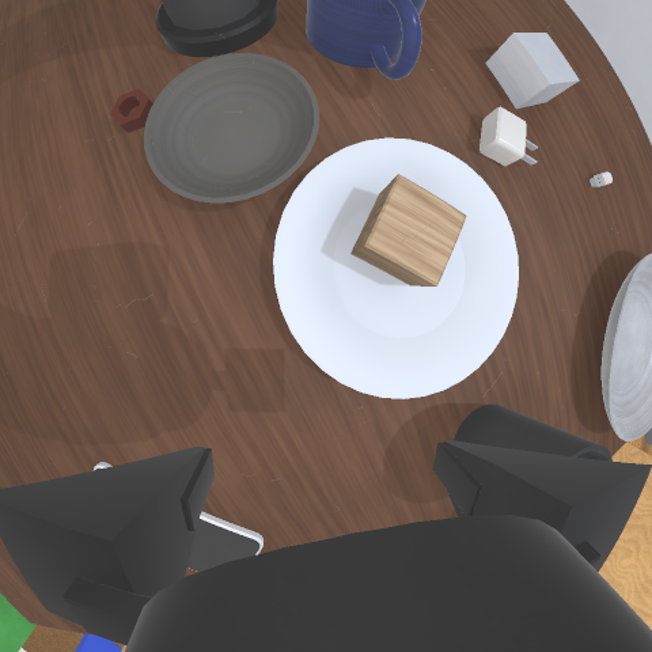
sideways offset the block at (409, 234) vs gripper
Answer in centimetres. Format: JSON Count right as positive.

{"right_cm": 4.4}

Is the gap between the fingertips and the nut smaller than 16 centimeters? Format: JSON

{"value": false}

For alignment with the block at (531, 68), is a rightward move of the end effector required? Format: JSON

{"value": true}

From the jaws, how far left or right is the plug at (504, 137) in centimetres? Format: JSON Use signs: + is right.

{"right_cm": 12.3}

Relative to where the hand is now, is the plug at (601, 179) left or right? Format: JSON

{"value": "right"}

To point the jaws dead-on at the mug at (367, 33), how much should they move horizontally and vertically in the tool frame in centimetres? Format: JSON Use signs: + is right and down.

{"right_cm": 3.4, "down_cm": -20.1}

